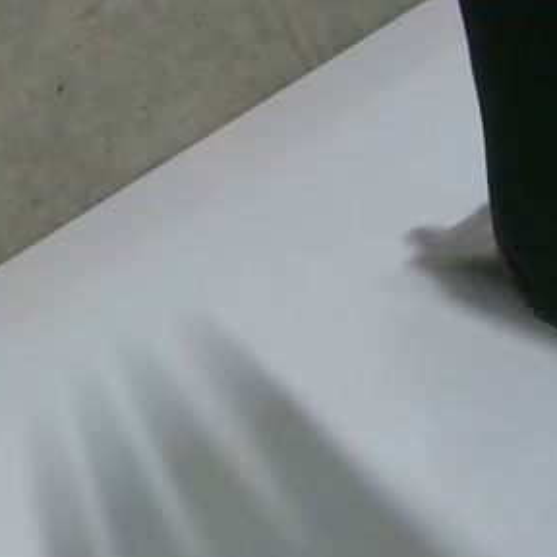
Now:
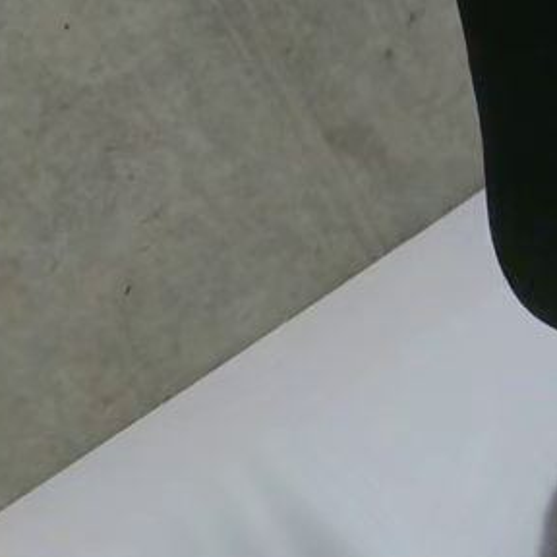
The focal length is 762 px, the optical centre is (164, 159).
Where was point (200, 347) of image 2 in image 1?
[133, 151]
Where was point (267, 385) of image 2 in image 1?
[203, 176]
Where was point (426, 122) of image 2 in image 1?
out of view
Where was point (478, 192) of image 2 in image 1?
[412, 8]
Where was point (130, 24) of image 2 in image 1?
out of view
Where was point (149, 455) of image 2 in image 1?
[82, 245]
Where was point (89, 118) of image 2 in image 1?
out of view
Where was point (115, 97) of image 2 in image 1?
out of view
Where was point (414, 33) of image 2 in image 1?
out of view
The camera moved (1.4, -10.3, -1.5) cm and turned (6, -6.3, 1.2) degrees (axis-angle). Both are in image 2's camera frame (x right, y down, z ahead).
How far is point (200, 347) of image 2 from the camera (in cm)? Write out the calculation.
Match in image 1: (133, 151)
Lens distortion: small
Without the rotation = (133, 151) rotated by (-6, 6.3, -1.2) degrees = (218, 231)
Parallax in y = 231 - 347 = -116 px
Pixels from centre = 231 - 159 = 72 px
Depth = (focal length × move down - pixels from centre × move ahead) / parallax = (762 × (-10.3) - 72 × (-1.5)) / (-116) = (-7848.6 - (-108)) / (-116) = -7740.6 / (-116) = 66.7 cm
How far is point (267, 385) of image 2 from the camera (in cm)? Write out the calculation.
Match in image 1: (203, 176)
Lens distortion: small
Without the rotation = (203, 176) rotated by (-6, 6.3, -1.2) degrees = (290, 255)
Parallax in y = 255 - 385 = -130 px
Pixels from centre = 255 - 159 = 96 px
Depth = (focal length × move down - pixels from centre × move ahead) / parallax = (762 × (-10.3) - 96 × (-1.5)) / (-130) = (-7848.6 - (-144)) / (-130) = -7704.6 / (-130) = 59.3 cm
